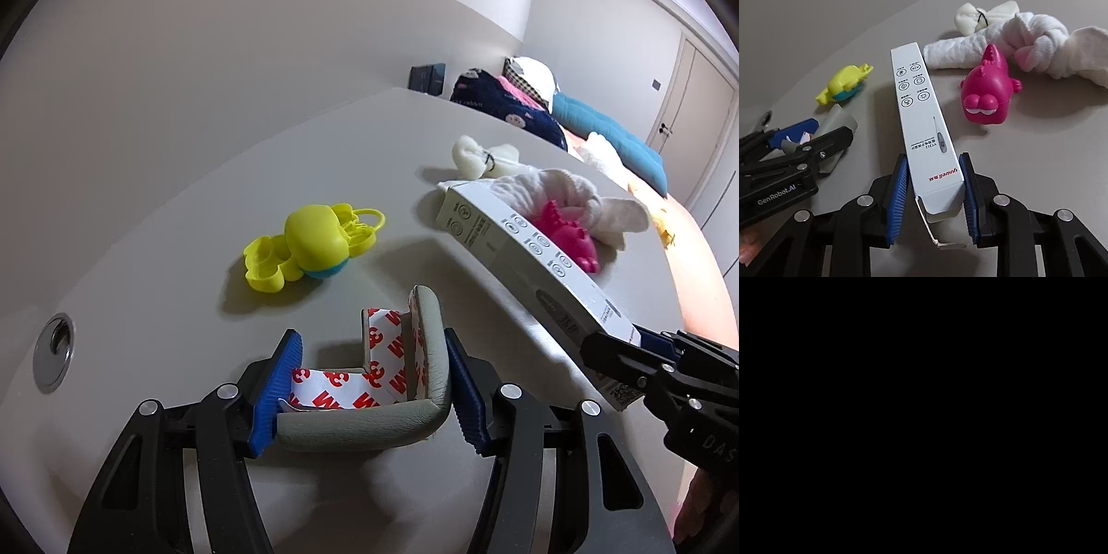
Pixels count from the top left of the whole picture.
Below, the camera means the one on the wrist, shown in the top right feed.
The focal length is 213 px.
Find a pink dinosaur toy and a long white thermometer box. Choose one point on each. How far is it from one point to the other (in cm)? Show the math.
Pink dinosaur toy: at (985, 89), depth ≈ 13.4 cm
Long white thermometer box: at (923, 117), depth ≈ 12.9 cm
Offset across the image ≈ 4.3 cm
Depth offset = 13.4 - 12.9 = 0.5 cm
Total distance = √(offset across the image² + depth offset²) = √(4.3² + 0.5²) = 4.3 cm
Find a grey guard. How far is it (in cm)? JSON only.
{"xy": [840, 122], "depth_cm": 17.0}
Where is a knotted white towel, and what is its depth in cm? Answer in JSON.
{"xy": [1038, 47], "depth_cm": 14.0}
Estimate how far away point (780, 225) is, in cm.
14.9
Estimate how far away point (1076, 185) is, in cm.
10.8
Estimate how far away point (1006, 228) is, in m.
0.061
